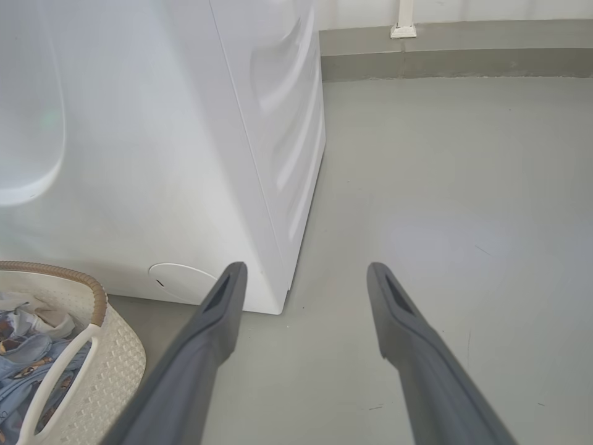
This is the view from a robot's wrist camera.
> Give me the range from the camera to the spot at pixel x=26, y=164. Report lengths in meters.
0.283 meters.
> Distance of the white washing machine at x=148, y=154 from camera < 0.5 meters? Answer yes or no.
Yes.
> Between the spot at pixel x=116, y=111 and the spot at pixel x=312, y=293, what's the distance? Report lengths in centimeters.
32.7 centimeters.
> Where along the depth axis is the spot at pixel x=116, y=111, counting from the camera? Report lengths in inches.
7.7 inches.
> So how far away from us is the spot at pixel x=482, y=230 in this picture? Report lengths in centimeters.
46.3 centimeters.
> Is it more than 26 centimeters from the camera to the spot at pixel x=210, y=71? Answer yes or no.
No.
